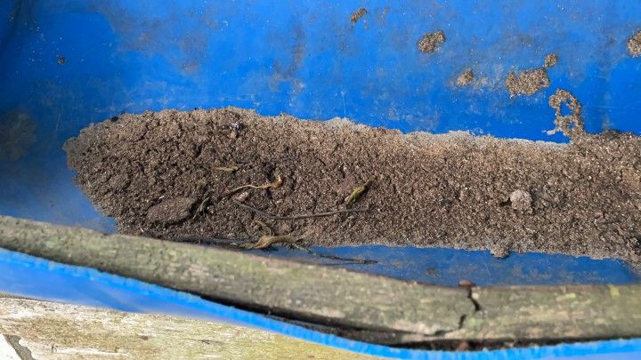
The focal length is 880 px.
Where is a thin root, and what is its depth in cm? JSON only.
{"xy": [294, 217], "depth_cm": 51.3}
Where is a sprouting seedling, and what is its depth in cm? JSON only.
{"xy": [260, 187], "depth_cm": 52.1}
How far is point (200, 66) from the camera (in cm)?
56.4
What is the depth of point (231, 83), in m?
0.562
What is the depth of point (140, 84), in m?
0.562
